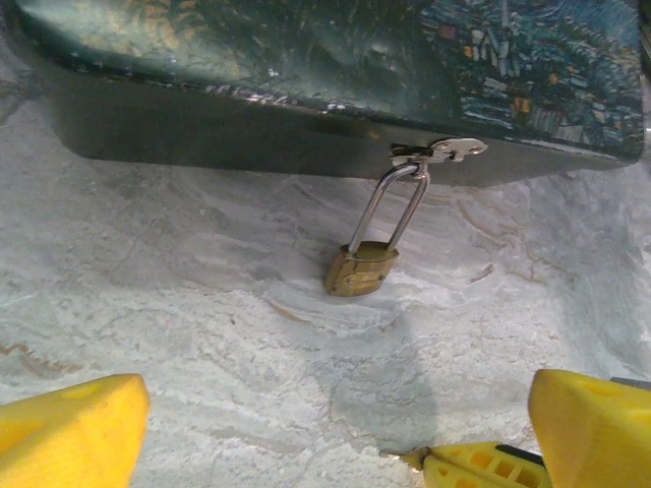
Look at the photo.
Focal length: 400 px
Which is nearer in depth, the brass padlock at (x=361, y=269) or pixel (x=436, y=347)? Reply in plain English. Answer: Of the brass padlock at (x=361, y=269) and pixel (x=436, y=347), the one in front from the camera's view is the brass padlock at (x=361, y=269).
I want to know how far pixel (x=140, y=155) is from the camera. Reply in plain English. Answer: The range from the camera to pixel (x=140, y=155) is 14.5 centimeters.
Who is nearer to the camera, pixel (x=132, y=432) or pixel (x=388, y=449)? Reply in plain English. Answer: Between pixel (x=132, y=432) and pixel (x=388, y=449), the one that comes first in depth is pixel (x=132, y=432).
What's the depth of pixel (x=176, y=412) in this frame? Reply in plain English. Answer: The range from the camera to pixel (x=176, y=412) is 16.0 centimeters.
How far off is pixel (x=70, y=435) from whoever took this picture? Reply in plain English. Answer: The photo places pixel (x=70, y=435) at a depth of 6.8 centimeters.
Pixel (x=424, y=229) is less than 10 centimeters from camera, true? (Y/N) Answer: N
